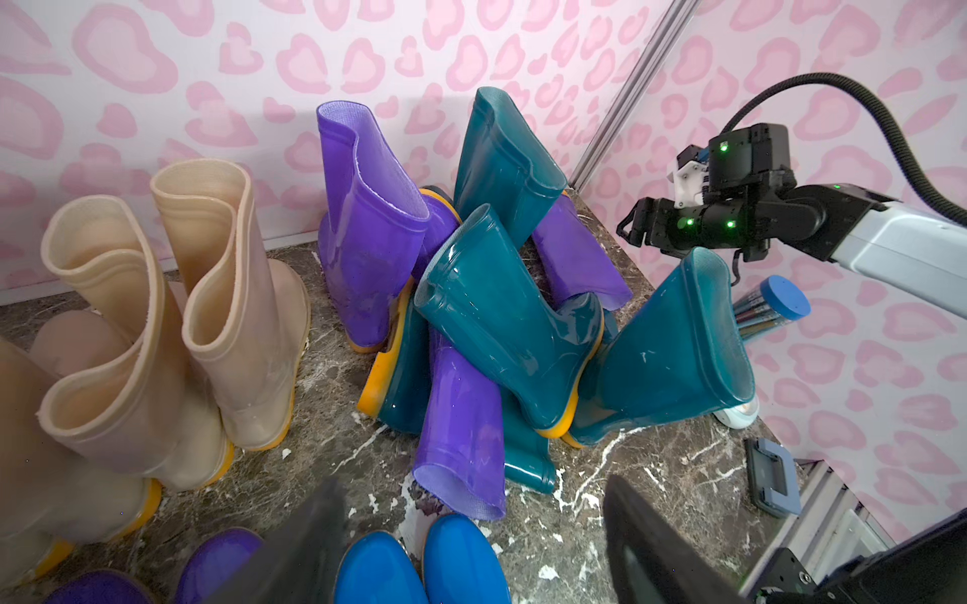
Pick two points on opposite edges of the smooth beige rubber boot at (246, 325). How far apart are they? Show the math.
Actual size ≈ 28.1 cm
Edge pixels: (211, 159), (272, 447)
Apparent size = √((272 - 211)² + (447 - 159)²) = 294 px
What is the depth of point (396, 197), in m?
0.280
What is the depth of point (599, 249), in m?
0.652
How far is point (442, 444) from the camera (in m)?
0.290
